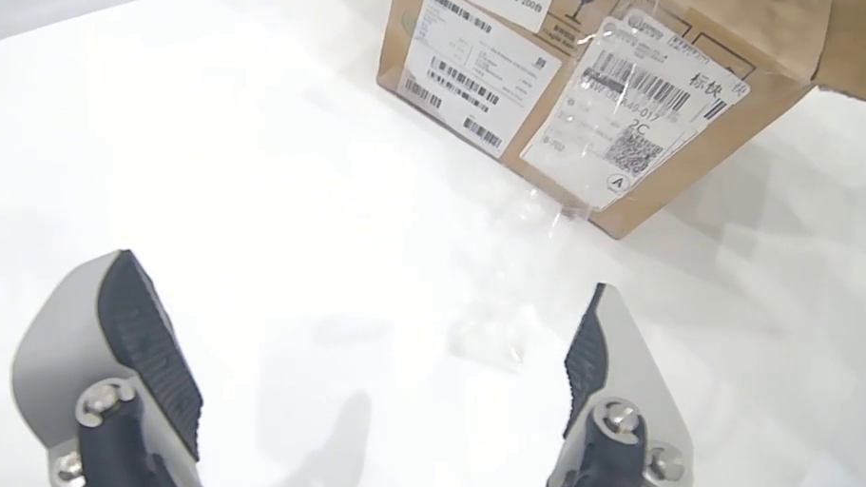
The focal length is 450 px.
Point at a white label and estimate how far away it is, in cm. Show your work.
Location: (472, 72)
Opposite edges: (413, 36), (530, 109)
Size in pixels = sqrt((530 - 413)^2 + (109 - 36)^2) = 138 px
Actual size ≈ 9.8 cm
Distance = focal length * actual size / size in pixels = 450 * 9.8 / 138 = 32.0 cm
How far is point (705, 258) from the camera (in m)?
0.358
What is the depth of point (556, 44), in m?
0.269
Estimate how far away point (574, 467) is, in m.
0.079
